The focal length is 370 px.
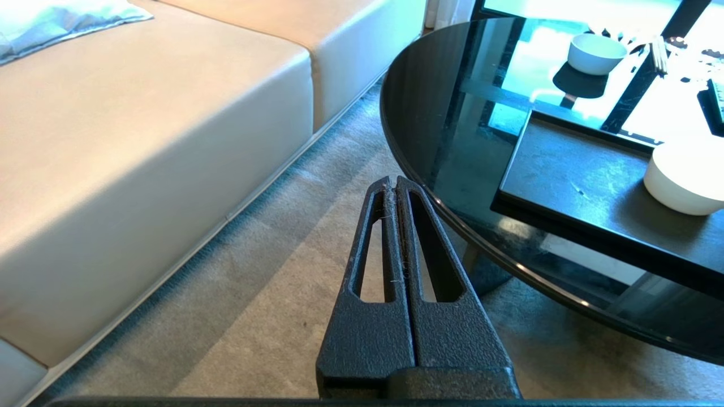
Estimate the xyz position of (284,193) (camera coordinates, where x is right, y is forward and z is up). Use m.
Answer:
(-0.237, 1.133, 0.054)

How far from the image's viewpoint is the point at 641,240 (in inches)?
18.93

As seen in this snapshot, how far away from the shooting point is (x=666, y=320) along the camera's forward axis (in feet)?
1.38

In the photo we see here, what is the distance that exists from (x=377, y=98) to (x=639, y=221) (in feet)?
3.72

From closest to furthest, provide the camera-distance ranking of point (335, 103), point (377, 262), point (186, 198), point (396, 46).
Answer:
point (186, 198) → point (377, 262) → point (335, 103) → point (396, 46)

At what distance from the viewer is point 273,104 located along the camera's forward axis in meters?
0.85

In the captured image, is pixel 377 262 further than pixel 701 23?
No

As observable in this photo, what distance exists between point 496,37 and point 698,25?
145.1 cm

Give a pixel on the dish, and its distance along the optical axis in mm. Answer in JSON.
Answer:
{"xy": [688, 178], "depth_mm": 507}

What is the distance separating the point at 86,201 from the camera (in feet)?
1.74

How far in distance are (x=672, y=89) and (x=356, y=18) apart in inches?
31.20

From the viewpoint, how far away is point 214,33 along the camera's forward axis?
0.91 metres

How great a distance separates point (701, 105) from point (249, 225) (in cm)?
108.4

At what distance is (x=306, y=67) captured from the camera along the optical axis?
936 mm

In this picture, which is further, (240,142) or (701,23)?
(701,23)

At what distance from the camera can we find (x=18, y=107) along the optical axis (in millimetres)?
633

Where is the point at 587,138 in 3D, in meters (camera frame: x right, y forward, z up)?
(0.387, 0.630, 0.124)

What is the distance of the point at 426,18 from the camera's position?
217.9cm
